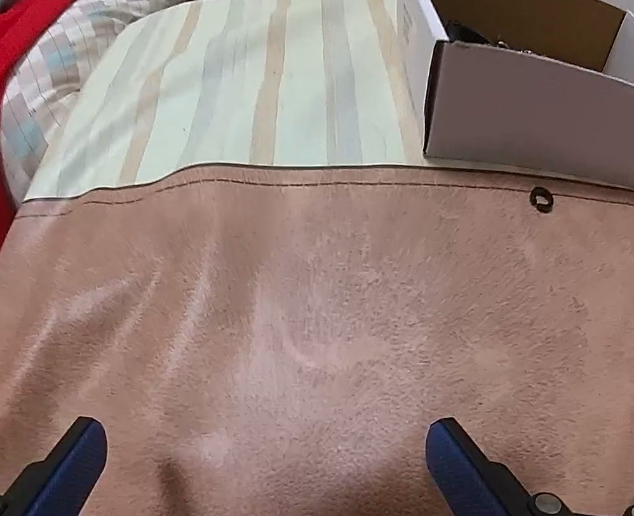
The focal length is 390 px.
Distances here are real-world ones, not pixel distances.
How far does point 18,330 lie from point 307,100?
20.3 centimetres

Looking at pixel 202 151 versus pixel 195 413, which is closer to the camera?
pixel 195 413

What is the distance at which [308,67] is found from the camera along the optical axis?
22.9cm

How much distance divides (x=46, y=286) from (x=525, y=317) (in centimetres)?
22.9

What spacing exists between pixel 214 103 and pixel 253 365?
160 millimetres

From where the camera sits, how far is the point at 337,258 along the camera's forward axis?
0.542 feet

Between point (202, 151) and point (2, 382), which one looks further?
point (202, 151)

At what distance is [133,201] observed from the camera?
0.19 m

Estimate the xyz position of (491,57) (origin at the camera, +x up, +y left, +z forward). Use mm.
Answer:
(80, -71, 129)

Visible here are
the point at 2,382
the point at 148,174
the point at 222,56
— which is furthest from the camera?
the point at 222,56

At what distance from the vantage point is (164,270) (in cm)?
16.7

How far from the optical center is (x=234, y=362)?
146 mm

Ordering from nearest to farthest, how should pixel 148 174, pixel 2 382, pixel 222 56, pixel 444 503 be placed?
pixel 444 503 < pixel 2 382 < pixel 148 174 < pixel 222 56

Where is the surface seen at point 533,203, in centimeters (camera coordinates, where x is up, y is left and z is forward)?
(3.0, -10.9, 17.3)

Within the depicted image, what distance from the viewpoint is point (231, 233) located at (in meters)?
0.17

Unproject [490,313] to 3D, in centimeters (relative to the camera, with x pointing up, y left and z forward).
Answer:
(-2.1, -7.3, 15.0)

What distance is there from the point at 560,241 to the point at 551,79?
7.6cm

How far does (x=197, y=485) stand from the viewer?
123 mm

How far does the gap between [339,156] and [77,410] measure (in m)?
0.17

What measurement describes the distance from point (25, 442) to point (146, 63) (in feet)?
0.89

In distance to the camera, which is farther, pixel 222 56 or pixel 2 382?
pixel 222 56

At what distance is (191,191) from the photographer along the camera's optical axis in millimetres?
187

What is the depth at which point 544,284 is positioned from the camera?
154 millimetres
